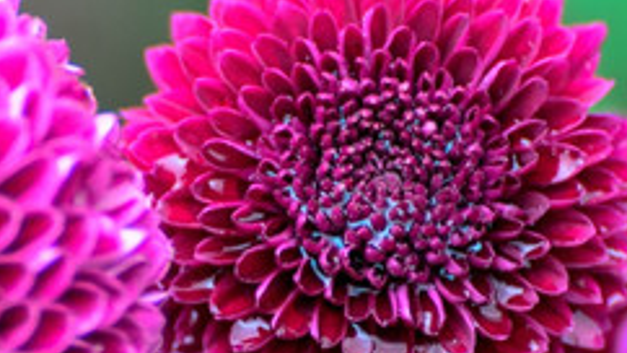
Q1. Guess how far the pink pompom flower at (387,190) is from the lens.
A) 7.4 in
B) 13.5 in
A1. A

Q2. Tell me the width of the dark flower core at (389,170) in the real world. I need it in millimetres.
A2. 21 mm

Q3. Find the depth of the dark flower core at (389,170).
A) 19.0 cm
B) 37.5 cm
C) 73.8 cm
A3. A

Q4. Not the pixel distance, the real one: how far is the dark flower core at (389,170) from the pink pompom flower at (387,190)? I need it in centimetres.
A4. 0.2 cm

